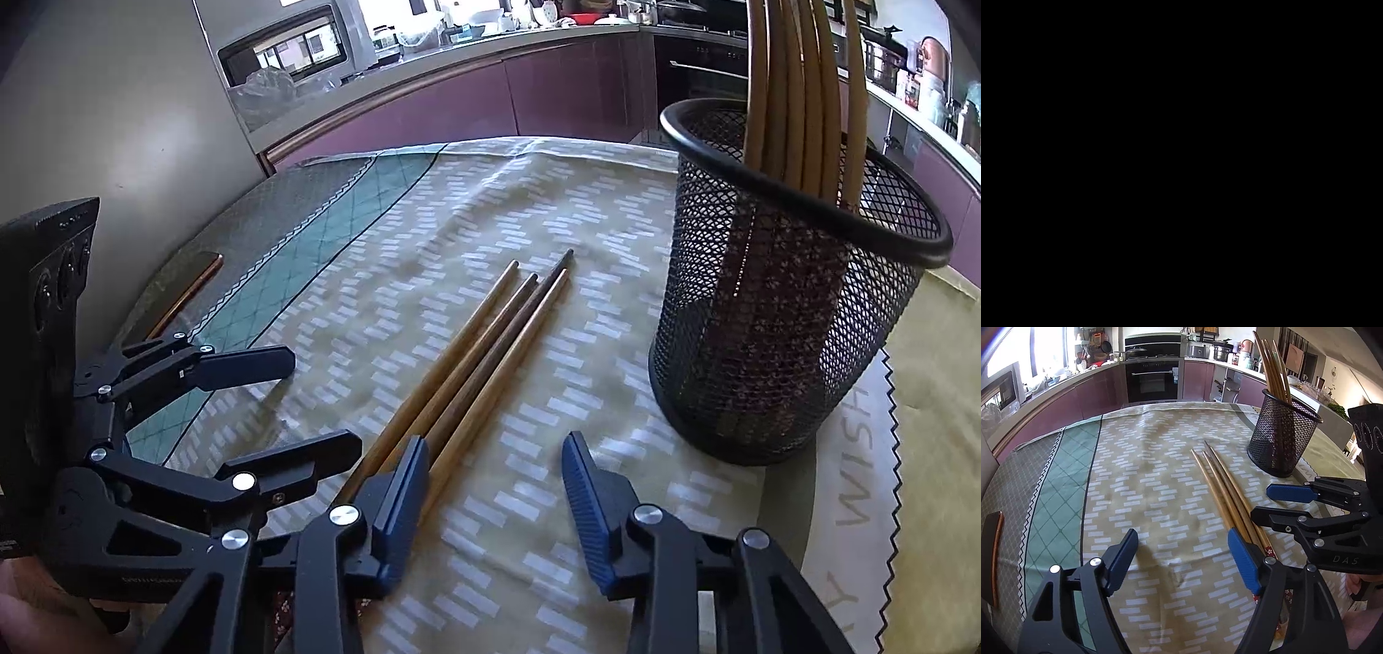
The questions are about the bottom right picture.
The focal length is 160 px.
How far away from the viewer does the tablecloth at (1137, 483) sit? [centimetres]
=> ~16.0 cm
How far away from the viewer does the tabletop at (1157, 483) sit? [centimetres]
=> ~16.2 cm
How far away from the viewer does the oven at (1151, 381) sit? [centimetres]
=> ~178.6 cm
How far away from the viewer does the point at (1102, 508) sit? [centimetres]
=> ~13.7 cm
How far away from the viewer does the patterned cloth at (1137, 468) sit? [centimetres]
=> ~17.3 cm
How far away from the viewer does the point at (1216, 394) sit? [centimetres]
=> ~168.6 cm
